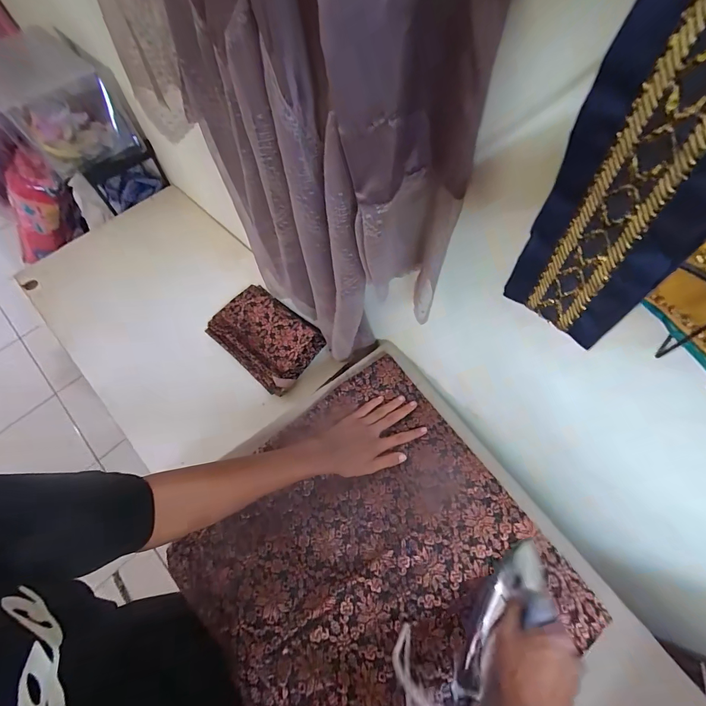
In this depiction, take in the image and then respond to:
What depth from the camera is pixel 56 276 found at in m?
1.19

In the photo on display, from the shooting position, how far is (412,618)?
0.50 metres

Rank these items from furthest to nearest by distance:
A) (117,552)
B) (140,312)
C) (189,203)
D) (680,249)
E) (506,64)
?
(140,312) → (189,203) → (117,552) → (506,64) → (680,249)

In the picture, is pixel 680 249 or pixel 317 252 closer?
pixel 680 249

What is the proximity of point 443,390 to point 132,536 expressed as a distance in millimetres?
531

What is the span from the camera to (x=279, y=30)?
1.583 feet

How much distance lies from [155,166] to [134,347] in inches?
25.60

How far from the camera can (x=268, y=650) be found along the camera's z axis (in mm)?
457

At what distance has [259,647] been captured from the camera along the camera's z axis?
0.46 metres

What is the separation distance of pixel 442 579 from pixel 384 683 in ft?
0.48

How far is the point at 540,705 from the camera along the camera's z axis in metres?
0.35

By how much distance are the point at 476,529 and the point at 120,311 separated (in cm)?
134.3

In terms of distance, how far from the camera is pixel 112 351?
1.32 metres

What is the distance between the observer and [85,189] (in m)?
1.15

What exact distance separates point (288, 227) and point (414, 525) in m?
0.51

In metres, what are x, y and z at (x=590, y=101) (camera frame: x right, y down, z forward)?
(0.076, -0.080, 0.115)

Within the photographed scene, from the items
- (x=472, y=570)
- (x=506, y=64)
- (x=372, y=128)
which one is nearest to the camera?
(x=506, y=64)

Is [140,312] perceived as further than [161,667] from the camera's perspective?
Yes

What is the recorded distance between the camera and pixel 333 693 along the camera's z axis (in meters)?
0.44

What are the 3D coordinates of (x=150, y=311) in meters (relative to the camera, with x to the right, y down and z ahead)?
(-0.738, -0.150, 1.308)

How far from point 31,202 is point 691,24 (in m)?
2.45

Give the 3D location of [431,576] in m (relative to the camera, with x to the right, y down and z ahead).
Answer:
(0.115, 0.326, 0.523)

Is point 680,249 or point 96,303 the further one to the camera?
point 96,303
